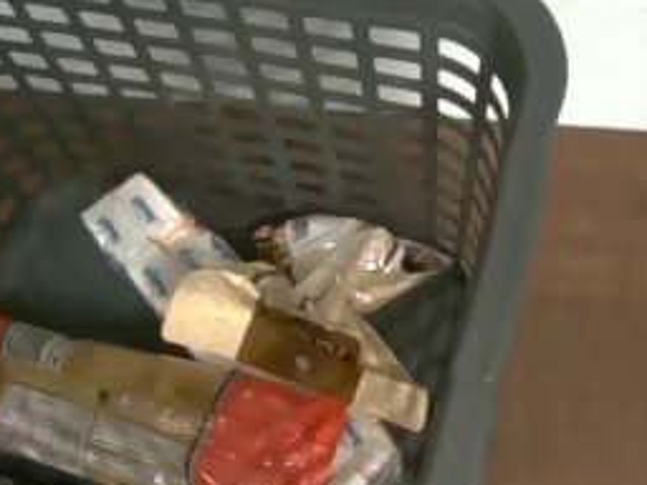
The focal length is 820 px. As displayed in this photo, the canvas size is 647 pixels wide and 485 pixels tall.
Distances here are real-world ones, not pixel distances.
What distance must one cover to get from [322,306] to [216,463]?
0.361 feet

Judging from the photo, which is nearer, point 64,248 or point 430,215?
point 430,215

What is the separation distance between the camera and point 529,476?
542 mm

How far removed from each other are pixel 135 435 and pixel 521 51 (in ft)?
1.017

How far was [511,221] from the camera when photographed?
0.322 m

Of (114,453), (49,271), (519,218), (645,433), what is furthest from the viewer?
(49,271)

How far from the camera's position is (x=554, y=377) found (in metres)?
0.569

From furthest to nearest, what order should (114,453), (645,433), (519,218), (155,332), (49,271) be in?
(49,271) > (155,332) > (645,433) > (114,453) > (519,218)

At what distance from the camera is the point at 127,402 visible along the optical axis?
1.653 ft

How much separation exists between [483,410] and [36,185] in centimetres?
46.6

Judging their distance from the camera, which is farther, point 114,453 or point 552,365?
point 552,365

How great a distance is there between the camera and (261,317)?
463 mm

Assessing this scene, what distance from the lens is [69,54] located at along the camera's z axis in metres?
0.531

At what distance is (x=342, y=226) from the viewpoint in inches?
22.38

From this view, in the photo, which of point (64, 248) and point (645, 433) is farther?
point (64, 248)

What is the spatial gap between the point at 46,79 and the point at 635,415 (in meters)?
0.458

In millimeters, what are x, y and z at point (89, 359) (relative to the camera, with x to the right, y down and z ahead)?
(-145, 74, 536)

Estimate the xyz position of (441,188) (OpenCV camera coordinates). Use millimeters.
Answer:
(76, -35, 521)

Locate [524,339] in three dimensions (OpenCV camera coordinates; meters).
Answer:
(0.147, 0.071, 0.585)

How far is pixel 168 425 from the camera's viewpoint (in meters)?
0.485

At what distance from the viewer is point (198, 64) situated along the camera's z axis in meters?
0.500

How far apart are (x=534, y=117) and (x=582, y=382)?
283 millimetres

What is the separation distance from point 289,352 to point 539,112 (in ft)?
0.651
